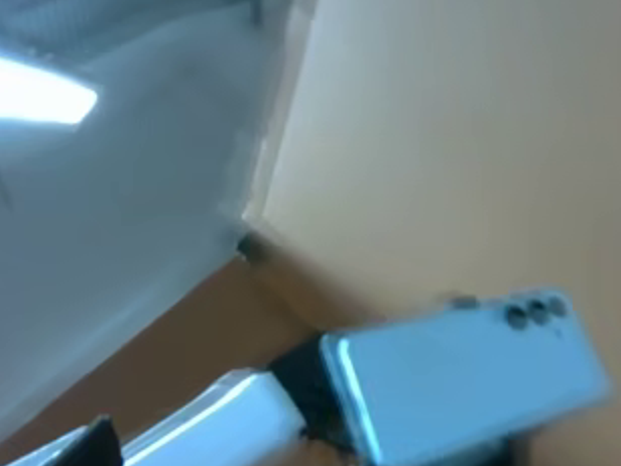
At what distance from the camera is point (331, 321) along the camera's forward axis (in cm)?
136.0

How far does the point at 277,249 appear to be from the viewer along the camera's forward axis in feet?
4.433

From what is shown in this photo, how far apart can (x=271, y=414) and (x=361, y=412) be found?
16.2 centimetres

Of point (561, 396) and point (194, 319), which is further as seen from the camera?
point (194, 319)

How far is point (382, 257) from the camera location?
110.4cm

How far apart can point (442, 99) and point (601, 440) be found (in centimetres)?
59.5

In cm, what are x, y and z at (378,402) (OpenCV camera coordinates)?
(3.3, 8.1, 31.4)

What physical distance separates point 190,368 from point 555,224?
0.845 m

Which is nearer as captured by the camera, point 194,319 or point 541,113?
point 541,113

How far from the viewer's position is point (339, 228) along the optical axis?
1145 millimetres

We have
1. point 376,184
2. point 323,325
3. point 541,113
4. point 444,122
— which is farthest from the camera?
point 323,325

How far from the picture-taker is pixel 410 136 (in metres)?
0.896

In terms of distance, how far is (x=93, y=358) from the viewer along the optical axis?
4.303 feet

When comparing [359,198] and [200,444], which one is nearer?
[200,444]

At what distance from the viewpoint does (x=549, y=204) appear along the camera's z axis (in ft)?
2.573

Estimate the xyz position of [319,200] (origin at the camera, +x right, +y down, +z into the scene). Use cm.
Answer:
(2.1, -5.6, 114.2)

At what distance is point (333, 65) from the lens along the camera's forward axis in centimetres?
92.6

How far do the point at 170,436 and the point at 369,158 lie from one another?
61.0 centimetres

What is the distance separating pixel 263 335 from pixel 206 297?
153mm

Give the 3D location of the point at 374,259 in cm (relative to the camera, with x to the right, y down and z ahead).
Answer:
(11.2, 4.5, 112.3)

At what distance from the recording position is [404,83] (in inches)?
33.35

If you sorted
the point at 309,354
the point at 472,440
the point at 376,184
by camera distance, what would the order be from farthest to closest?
the point at 376,184
the point at 309,354
the point at 472,440
